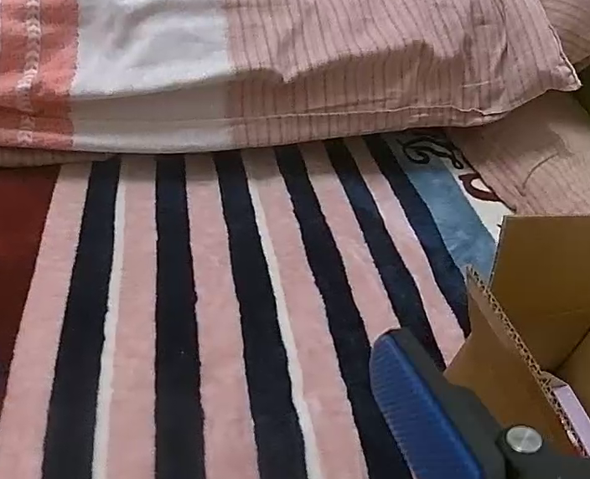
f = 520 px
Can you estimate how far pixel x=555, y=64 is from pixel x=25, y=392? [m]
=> approximately 0.609 meters
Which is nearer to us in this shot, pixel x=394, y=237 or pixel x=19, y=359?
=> pixel x=19, y=359
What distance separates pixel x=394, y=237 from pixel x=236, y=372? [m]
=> approximately 0.236 meters
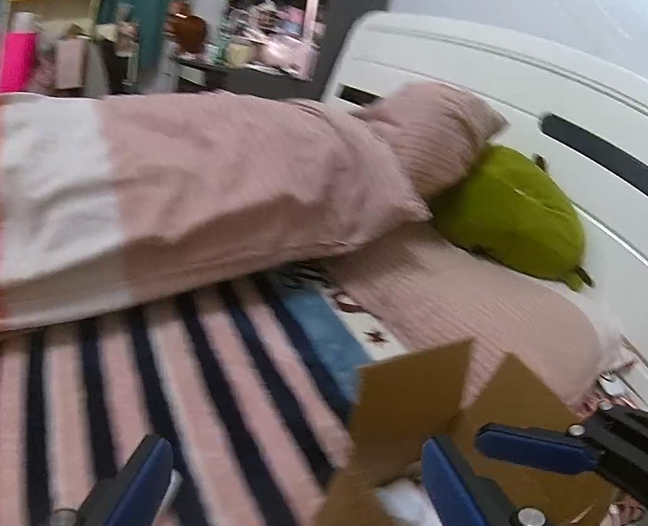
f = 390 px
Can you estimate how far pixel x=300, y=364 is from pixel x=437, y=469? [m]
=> approximately 0.381 meters
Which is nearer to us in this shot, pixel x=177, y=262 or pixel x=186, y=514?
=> pixel x=186, y=514
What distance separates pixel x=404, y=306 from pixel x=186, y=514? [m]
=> approximately 0.402 meters
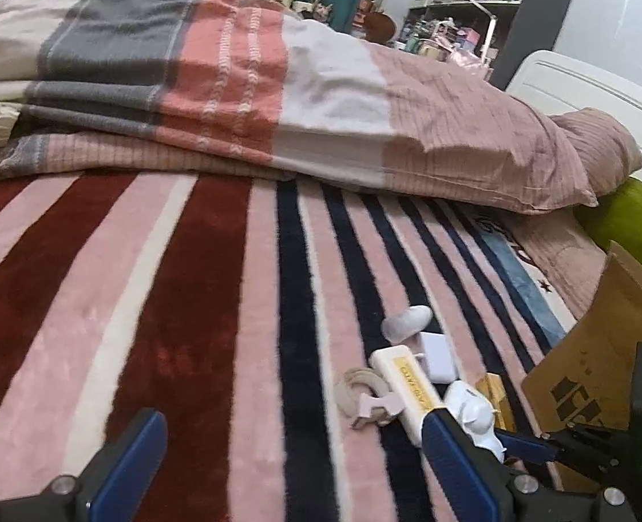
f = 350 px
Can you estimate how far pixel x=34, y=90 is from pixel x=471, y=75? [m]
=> approximately 0.734 meters
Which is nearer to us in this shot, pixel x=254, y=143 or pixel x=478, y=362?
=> pixel x=478, y=362
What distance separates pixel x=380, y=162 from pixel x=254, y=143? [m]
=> approximately 0.178 meters
